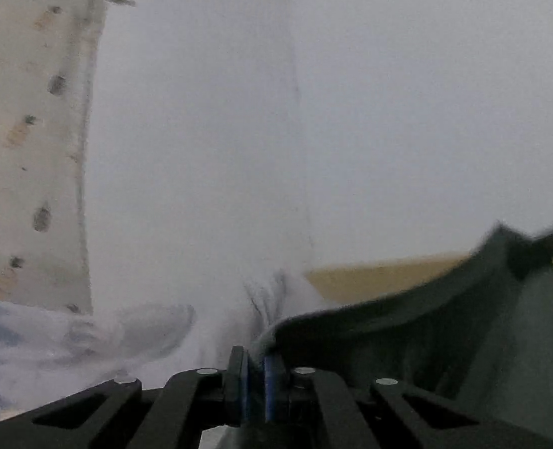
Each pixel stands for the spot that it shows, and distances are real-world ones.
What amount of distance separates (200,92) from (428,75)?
3.222 ft

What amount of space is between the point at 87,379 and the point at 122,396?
0.846 meters

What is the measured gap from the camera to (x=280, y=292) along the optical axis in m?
1.138

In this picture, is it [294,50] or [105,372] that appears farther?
[294,50]

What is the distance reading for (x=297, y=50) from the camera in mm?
1957

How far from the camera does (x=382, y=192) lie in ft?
4.878

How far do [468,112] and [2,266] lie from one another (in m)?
1.725

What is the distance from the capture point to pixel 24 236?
3.734 ft

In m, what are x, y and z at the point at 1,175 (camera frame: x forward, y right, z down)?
(1.115, -0.998, -0.211)

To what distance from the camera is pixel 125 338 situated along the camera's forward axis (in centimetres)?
96.6

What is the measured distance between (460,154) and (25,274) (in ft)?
5.203

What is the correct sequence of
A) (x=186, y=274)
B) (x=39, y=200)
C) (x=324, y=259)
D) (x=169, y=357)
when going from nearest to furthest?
(x=169, y=357) → (x=39, y=200) → (x=186, y=274) → (x=324, y=259)

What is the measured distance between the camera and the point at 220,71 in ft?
5.616

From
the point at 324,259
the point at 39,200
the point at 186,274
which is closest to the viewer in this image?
the point at 39,200

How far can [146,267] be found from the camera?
4.491 ft

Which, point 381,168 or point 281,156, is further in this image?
point 281,156

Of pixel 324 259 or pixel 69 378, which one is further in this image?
pixel 324 259

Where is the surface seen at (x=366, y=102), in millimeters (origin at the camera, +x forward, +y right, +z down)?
(1566, 395, -535)

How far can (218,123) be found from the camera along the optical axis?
5.427 ft

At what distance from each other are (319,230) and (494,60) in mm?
1092

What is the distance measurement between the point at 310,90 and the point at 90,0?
1.198m

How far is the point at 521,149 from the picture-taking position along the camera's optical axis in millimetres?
1018

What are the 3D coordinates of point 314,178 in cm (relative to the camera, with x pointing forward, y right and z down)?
(181.8, 18.1, -22.2)
